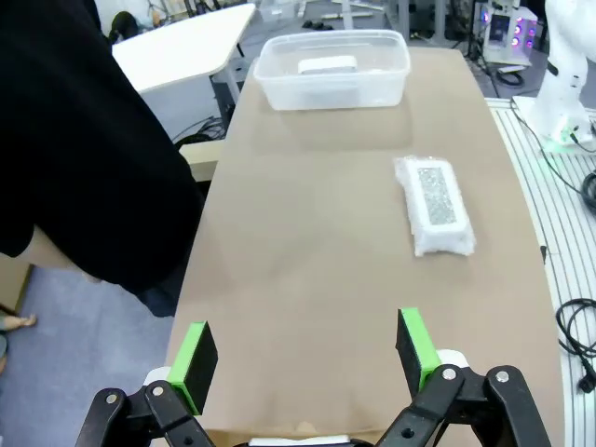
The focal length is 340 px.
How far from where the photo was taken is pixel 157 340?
4.764 ft

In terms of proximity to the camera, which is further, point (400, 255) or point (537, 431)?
point (400, 255)

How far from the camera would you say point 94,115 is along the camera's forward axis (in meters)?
0.443

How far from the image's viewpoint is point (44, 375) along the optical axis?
54.95 inches

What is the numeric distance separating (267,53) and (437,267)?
602 millimetres

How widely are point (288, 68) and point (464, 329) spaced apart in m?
0.706

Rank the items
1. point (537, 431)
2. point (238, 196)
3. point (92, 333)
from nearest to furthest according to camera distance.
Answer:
point (537, 431) < point (238, 196) < point (92, 333)

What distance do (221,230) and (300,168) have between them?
18.9 cm

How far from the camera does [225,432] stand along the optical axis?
1.304ft

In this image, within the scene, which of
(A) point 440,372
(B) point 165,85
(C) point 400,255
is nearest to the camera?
(A) point 440,372

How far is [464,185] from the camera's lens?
555 millimetres

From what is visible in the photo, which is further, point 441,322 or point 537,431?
point 441,322

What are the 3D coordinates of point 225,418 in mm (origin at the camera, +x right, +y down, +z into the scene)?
(-104, 263, 411)

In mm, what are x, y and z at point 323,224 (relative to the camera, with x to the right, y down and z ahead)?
(37, -6, 557)

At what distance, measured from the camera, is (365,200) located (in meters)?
0.570

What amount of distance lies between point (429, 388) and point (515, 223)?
20.78 inches

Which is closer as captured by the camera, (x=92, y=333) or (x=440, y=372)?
(x=440, y=372)

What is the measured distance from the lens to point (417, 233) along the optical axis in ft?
1.572

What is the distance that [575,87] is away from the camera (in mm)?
583

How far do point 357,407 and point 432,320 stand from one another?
0.159m

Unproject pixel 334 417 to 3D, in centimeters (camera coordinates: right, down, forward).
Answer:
(4.4, 24.7, 39.4)

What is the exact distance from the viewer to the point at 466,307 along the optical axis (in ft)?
1.448

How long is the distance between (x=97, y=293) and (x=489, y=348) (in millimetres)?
1877
